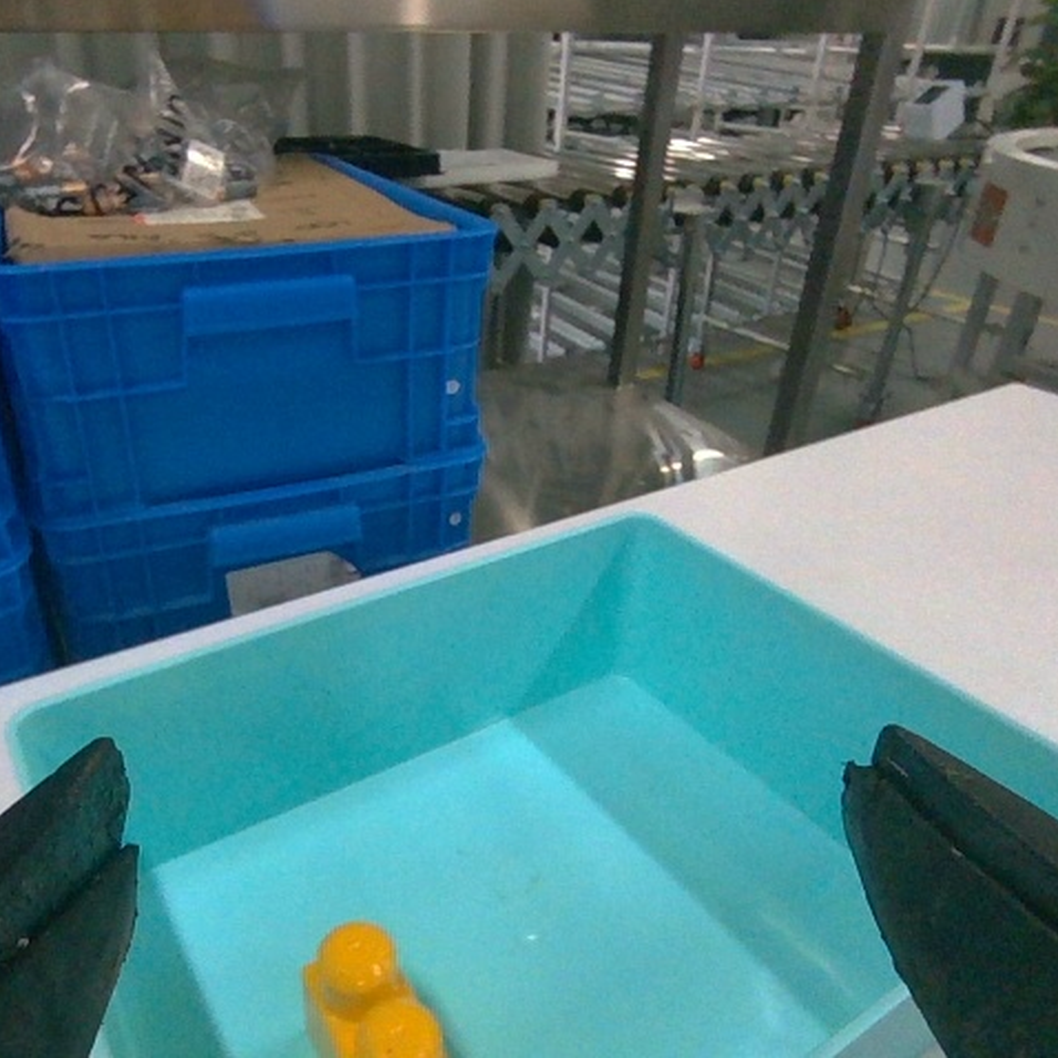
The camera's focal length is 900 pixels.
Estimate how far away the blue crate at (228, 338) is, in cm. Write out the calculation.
Actual size ≈ 29.9 cm
Edge pixels: (7, 370), (480, 303)
Size in the image = √((480 − 7)² + (370 − 303)²) = 478 px
Distance = focal length × actual size / size in the image = 900 × 29.9 / 478 = 56.3 cm
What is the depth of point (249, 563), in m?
0.611
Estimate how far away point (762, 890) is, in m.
0.373
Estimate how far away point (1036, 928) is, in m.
0.075
